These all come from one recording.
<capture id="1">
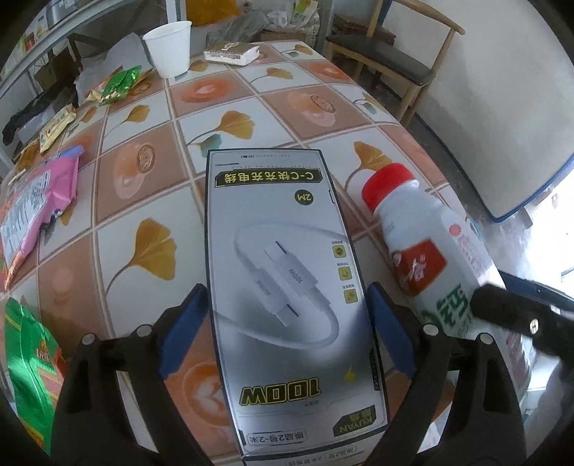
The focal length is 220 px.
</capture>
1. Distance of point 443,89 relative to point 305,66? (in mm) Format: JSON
{"estimate_mm": 1138}
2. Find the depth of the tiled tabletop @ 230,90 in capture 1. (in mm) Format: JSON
{"estimate_mm": 225}
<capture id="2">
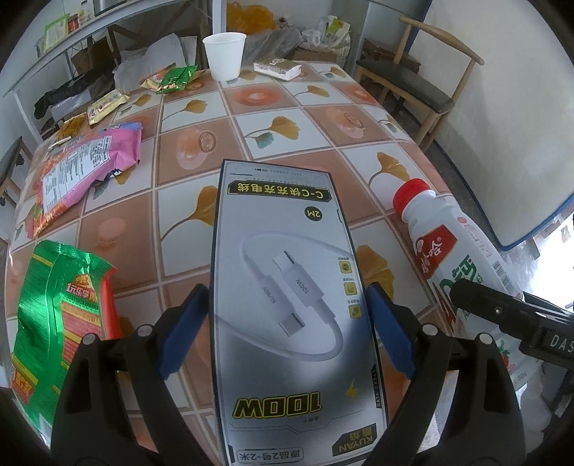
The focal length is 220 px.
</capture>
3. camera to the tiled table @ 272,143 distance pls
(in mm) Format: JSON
{"estimate_mm": 228}
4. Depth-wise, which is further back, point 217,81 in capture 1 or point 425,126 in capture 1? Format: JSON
{"estimate": "point 425,126 in capture 1"}
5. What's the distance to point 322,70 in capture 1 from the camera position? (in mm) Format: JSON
{"estimate_mm": 278}
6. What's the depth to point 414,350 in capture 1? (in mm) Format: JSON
{"estimate_mm": 61}
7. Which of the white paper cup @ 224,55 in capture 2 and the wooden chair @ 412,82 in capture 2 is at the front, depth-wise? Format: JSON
{"estimate": "white paper cup"}
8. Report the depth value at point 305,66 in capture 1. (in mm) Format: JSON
{"estimate_mm": 279}
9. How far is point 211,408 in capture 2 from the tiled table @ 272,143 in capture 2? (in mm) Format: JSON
{"estimate_mm": 247}
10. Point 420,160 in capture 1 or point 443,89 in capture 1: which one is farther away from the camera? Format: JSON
{"estimate": "point 443,89 in capture 1"}
